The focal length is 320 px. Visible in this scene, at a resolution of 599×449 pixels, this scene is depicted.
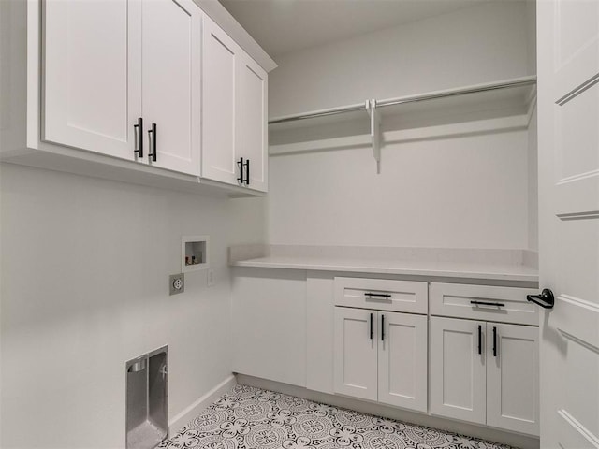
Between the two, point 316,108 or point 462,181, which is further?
point 316,108

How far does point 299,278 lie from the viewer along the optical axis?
2.15m

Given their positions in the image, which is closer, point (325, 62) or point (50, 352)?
point (50, 352)

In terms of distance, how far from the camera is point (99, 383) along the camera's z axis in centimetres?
142

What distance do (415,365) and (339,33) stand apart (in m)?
2.48

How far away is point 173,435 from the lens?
1.78 metres

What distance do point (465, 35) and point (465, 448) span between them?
264 cm

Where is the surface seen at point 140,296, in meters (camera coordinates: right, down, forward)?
(-0.82, 0.37, 1.63)

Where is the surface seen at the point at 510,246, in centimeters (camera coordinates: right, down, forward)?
(143, 15, 213)

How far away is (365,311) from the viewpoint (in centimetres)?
193

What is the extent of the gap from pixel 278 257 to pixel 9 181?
5.93 ft

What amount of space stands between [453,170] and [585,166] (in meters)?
1.36

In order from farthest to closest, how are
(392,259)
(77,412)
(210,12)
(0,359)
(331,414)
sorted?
(392,259)
(331,414)
(210,12)
(77,412)
(0,359)

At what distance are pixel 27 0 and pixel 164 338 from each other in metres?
1.54

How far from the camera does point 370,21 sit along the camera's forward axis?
2.39 meters

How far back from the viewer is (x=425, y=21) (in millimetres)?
2369

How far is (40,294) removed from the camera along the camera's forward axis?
1.20 meters

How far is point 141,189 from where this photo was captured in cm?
163

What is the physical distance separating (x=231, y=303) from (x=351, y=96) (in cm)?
191

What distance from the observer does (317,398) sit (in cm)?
214

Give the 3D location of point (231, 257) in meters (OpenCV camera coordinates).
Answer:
(-0.50, 0.25, 2.34)

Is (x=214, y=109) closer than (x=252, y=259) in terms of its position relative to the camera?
Yes

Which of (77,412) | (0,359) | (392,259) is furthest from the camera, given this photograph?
(392,259)
